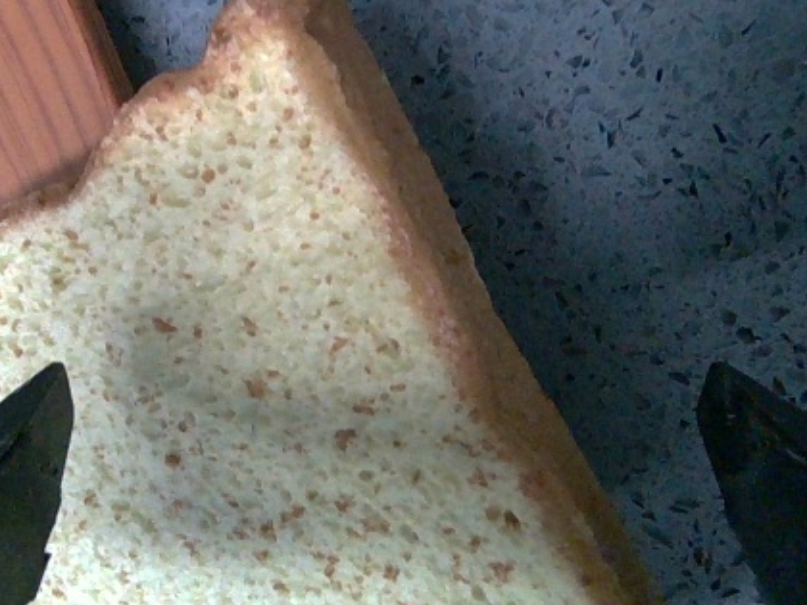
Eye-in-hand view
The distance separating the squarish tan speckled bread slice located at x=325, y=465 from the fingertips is 1.3 cm.
